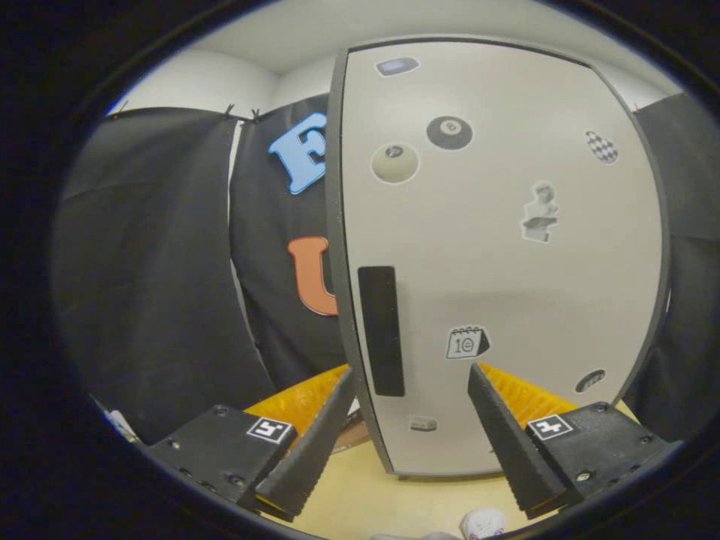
Which sits closer to the camera, the surface at (289, 217) or the shoe cabinet door at (502, 255), in this frame? Reply in plain English. Between the surface at (289, 217) and the shoe cabinet door at (502, 255), the one closer to the camera is the shoe cabinet door at (502, 255).
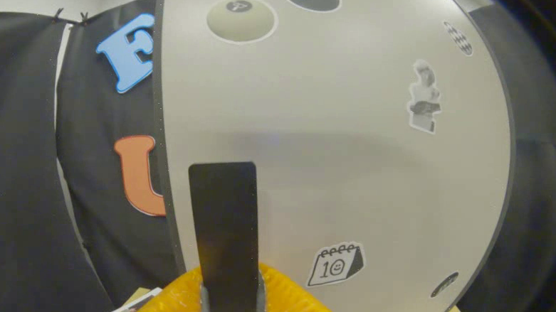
Which sits closer to the camera, the white shoe cabinet door at (336, 129) or the surface at (204, 282), in this frame? Reply in plain English. Between the white shoe cabinet door at (336, 129) and the surface at (204, 282), the one closer to the camera is the surface at (204, 282).
